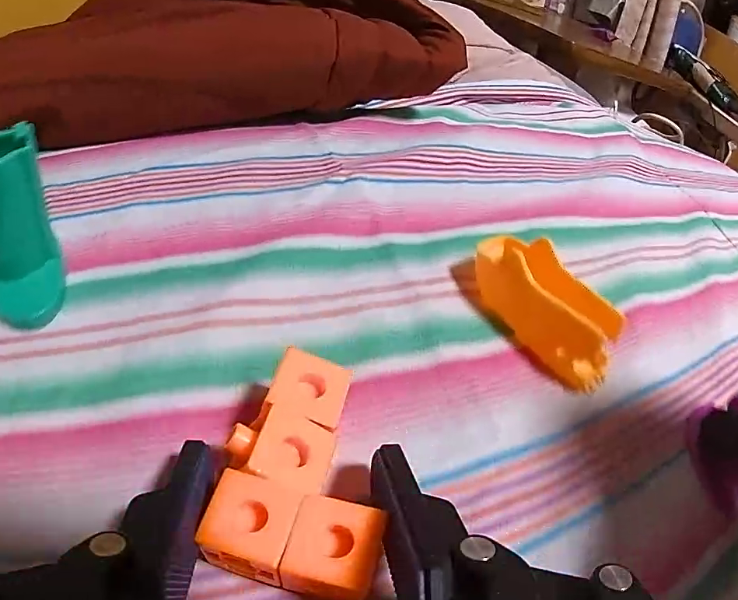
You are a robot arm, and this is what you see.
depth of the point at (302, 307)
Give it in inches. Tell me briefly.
The distance between the lens and the point at (302, 307) is 6.7 inches.

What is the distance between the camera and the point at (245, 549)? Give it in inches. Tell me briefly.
Looking through the camera, the point at (245, 549) is about 3.5 inches away.

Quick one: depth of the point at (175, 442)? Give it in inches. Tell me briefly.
The point at (175, 442) appears at a camera distance of 4.8 inches.

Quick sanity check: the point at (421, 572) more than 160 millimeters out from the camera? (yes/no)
No

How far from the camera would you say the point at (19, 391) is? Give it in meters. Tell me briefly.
In this image, the depth of the point at (19, 391) is roughly 0.119 meters.

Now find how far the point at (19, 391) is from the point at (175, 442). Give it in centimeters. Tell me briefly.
The point at (19, 391) lies at a distance from the point at (175, 442) of about 5.7 centimeters.

